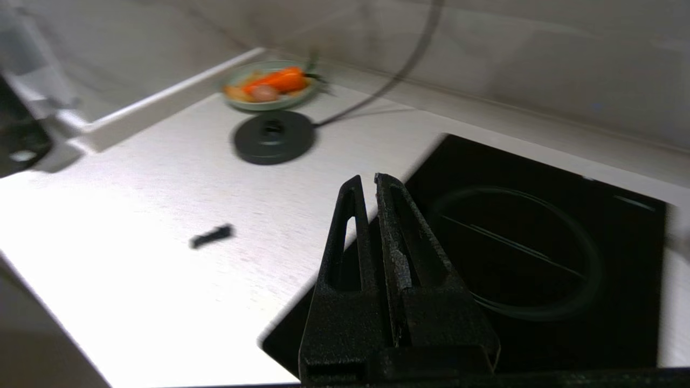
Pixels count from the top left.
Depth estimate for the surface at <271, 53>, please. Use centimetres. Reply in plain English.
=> From the viewpoint of this photo, the surface at <271, 53> is 76.2 cm away.
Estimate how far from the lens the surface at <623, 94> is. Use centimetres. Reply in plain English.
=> The camera sees the surface at <623, 94> at a depth of 45.0 cm.
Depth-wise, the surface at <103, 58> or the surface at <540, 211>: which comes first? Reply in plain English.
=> In this photo, of the surface at <103, 58> and the surface at <540, 211>, the one closer to the camera is the surface at <540, 211>.
